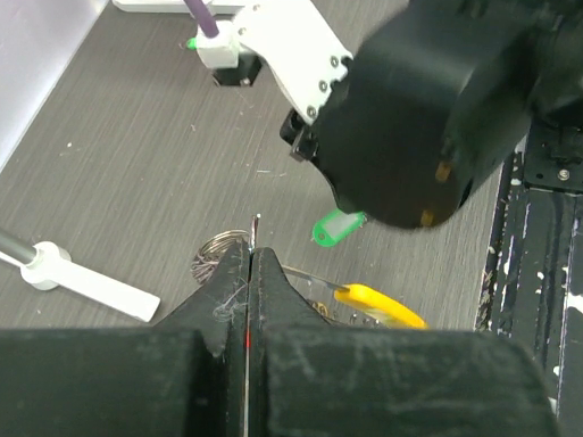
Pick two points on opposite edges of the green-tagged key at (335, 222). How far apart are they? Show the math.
Real size ≈ 2.1 cm
Edges: (329, 214), (346, 236)
Size in pixels = √((346 - 329)² + (236 - 214)²) = 28 px
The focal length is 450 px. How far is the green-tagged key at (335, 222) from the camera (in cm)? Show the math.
Depth = focal length × real size / size in pixels = 450 × 2.1 / 28 = 33.8 cm
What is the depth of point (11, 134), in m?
0.73
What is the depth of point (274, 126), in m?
0.59
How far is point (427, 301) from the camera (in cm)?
43.6
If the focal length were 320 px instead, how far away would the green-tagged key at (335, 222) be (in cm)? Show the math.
Depth = focal length × real size / size in pixels = 320 × 2.1 / 28 = 24.0 cm
